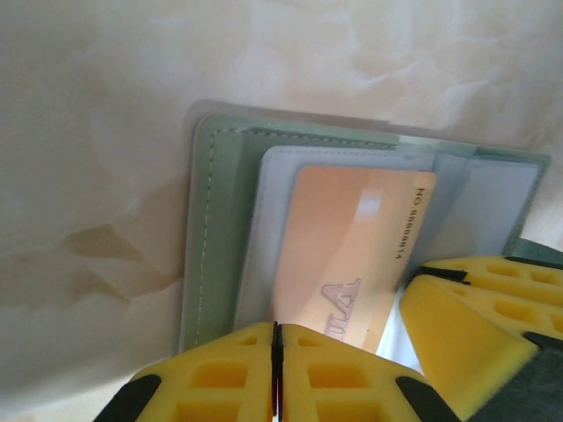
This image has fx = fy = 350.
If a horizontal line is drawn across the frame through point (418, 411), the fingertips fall above it.
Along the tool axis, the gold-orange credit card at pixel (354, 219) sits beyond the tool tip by 1.7 cm.
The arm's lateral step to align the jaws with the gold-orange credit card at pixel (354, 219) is 2.1 cm to the right.
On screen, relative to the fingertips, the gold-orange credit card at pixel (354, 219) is higher.
